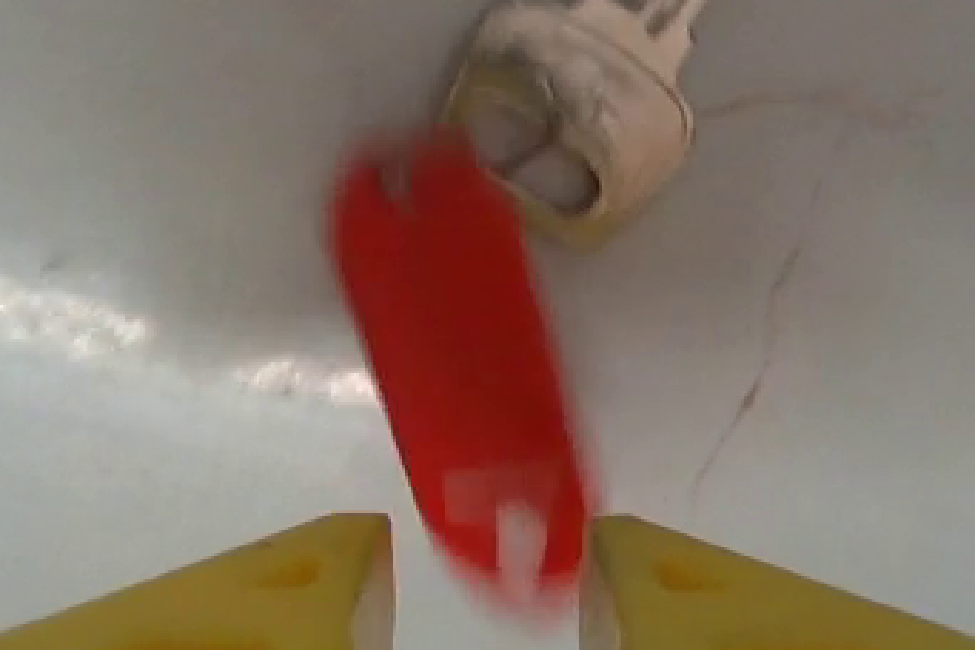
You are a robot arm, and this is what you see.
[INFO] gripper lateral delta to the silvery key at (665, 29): right: 1.7 centimetres
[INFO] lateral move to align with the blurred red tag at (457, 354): left: 0.3 centimetres
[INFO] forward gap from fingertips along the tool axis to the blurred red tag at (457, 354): 2.0 centimetres
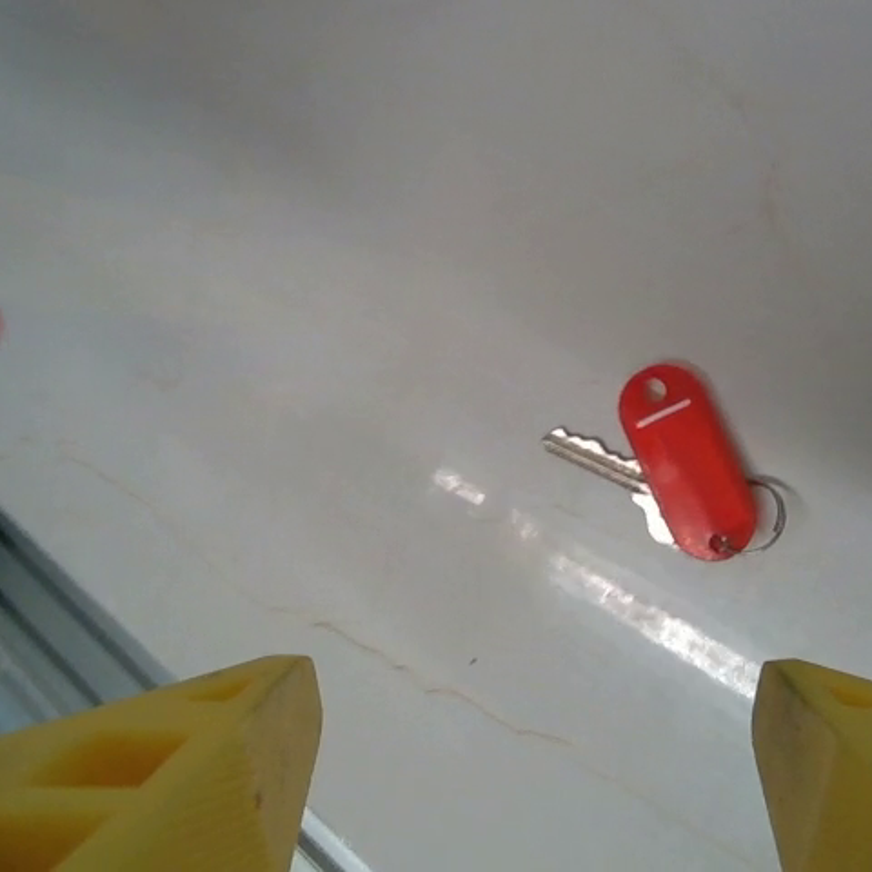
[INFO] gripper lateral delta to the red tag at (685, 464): right: 3.5 centimetres
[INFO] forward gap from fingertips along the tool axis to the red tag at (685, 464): 7.9 centimetres
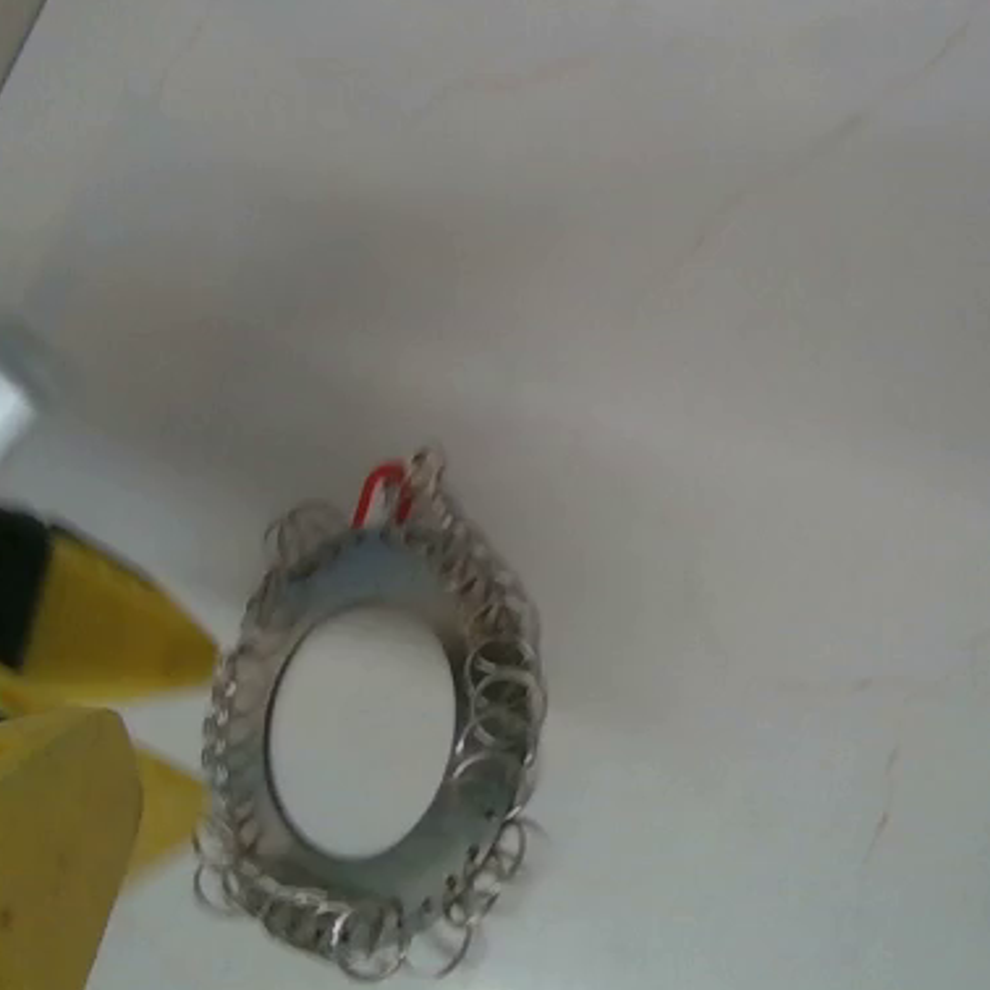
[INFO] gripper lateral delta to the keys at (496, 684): left: 3.8 centimetres
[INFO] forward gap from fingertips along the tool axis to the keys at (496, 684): 18.4 centimetres
